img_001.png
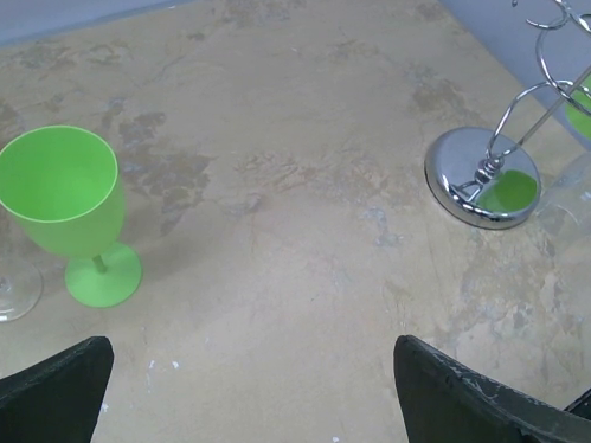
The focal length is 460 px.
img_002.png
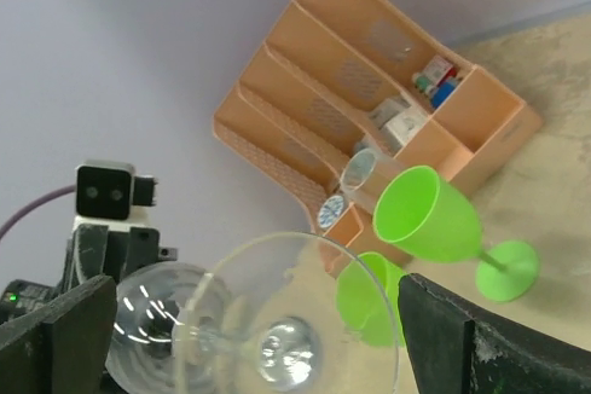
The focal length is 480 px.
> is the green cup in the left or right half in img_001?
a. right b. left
b
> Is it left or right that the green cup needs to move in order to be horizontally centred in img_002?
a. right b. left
b
